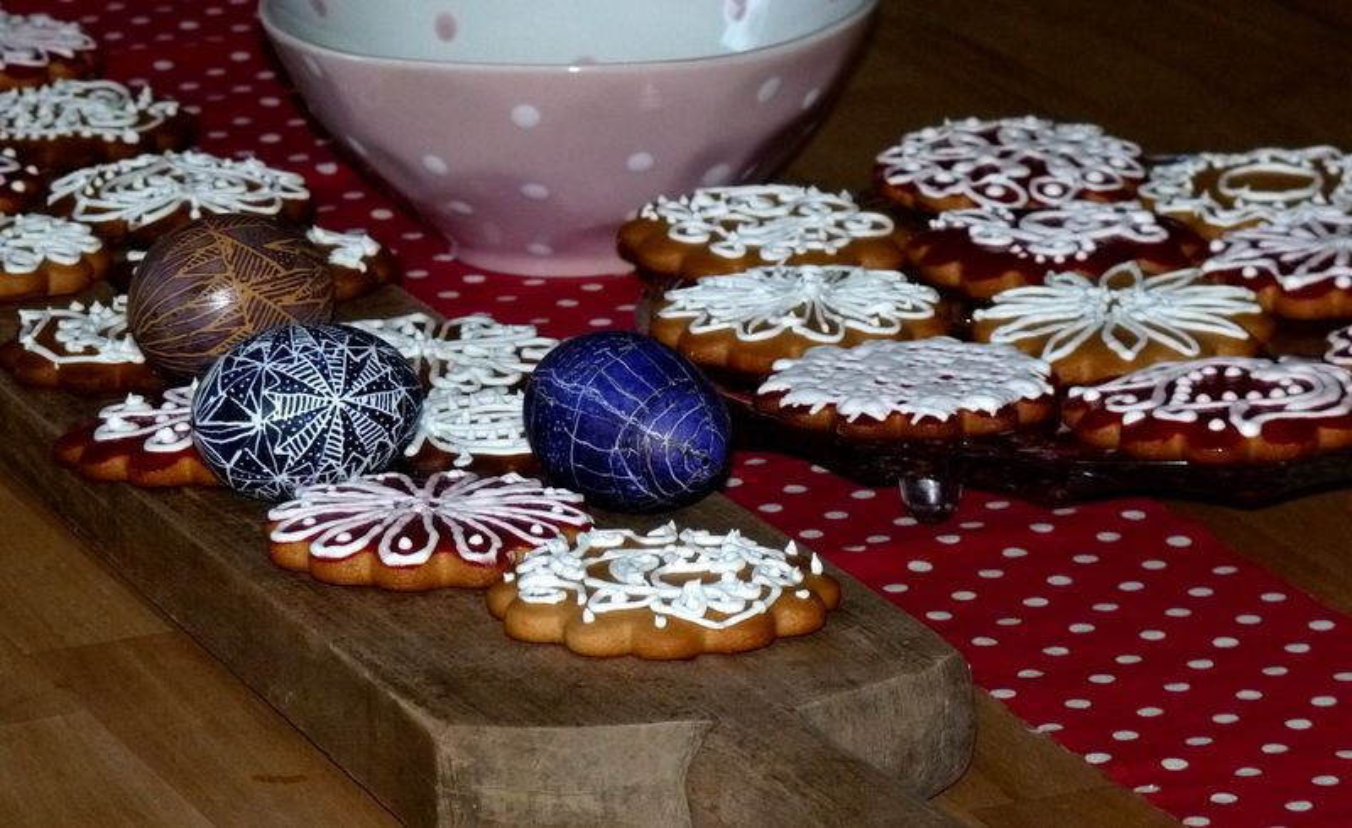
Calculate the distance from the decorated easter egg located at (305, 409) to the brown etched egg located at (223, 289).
Approx. 6.6 cm
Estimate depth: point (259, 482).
Approx. 95.7 cm
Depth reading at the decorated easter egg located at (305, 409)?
Approx. 94.6 cm
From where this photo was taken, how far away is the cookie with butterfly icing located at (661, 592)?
Approx. 89.8 cm
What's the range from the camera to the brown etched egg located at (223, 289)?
Approx. 99.8 cm
